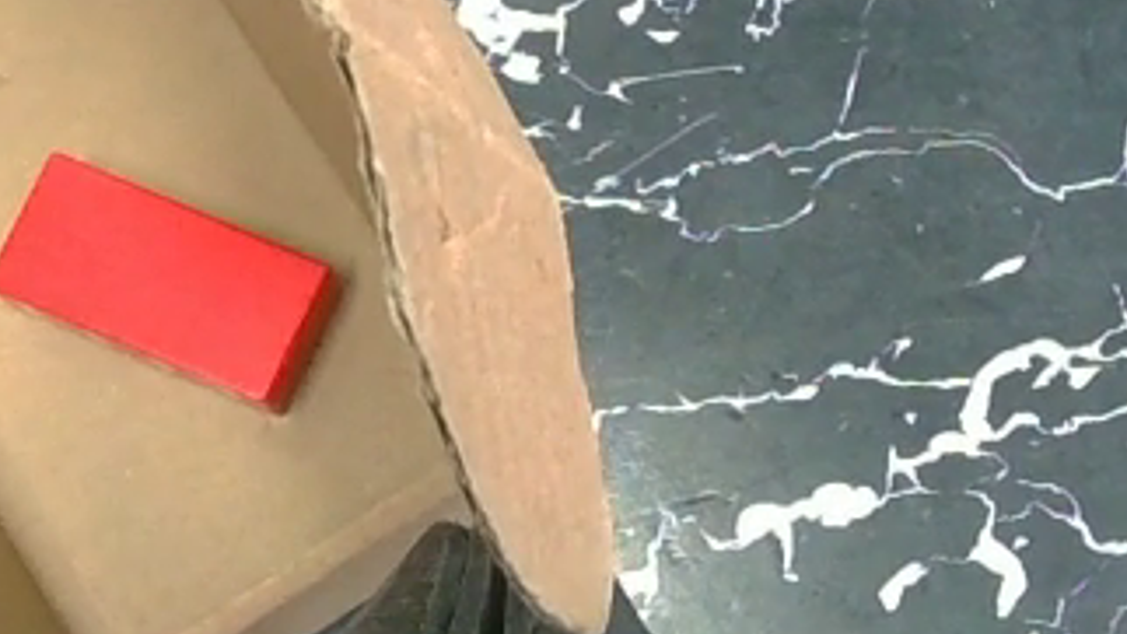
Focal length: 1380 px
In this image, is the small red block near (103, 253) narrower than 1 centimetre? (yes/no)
no
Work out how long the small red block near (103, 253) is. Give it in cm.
5.9 centimetres
